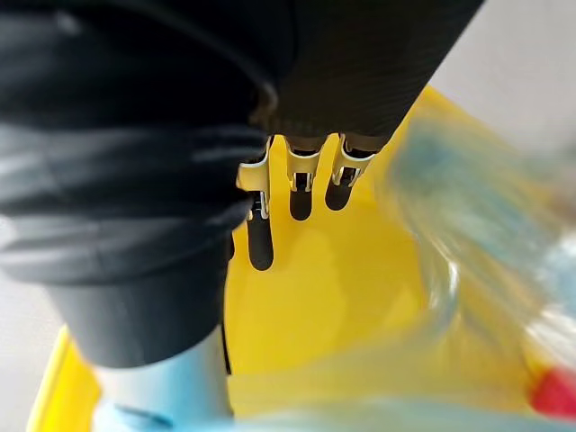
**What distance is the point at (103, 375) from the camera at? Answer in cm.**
Looks like 6.2 centimetres.

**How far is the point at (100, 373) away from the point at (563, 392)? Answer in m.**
Straight line: 0.289 metres.

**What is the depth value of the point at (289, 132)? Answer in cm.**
The point at (289, 132) sits about 8.5 centimetres away.

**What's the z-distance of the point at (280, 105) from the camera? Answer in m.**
Depth: 0.071 metres.

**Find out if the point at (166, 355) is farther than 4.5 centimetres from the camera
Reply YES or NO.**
YES

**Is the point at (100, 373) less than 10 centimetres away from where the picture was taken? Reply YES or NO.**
YES

